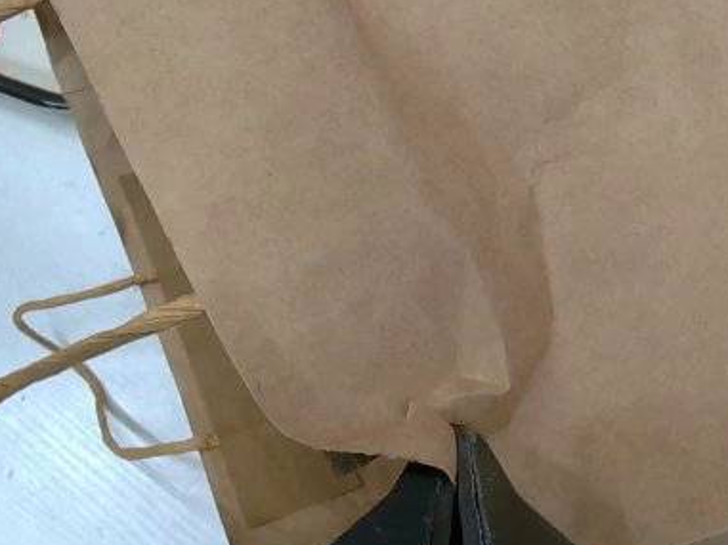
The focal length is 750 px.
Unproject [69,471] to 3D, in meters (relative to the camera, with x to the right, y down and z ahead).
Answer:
(-0.124, 0.085, 0.329)

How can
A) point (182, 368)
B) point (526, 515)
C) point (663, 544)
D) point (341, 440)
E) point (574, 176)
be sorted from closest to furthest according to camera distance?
point (526, 515), point (341, 440), point (663, 544), point (574, 176), point (182, 368)

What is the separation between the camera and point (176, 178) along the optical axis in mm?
147

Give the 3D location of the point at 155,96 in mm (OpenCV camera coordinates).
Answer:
(-39, -33, 154)

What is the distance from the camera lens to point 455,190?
6.40 inches

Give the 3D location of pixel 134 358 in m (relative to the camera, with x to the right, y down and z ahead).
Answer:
(-0.099, 0.038, 0.340)

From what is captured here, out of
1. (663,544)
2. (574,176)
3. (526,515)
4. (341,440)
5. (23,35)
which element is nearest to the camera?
(526,515)

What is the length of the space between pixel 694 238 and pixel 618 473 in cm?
6.0

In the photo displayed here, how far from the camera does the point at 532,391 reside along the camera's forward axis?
0.163m

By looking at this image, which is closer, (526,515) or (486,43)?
(526,515)

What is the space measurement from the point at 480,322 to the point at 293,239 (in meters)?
0.039

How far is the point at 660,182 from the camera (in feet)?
0.589

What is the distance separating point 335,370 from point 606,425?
0.215 feet

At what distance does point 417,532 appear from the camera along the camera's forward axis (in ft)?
0.307

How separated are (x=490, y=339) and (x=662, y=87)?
87 millimetres

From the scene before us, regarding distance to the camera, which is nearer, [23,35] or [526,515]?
[526,515]

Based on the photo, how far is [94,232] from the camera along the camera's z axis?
0.363 m

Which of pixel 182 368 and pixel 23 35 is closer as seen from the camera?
pixel 182 368

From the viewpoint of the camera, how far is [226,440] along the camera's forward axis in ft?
1.020

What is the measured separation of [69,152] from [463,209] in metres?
0.271

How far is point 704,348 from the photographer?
167 millimetres

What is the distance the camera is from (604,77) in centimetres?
18.6

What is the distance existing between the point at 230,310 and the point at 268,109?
0.138 ft
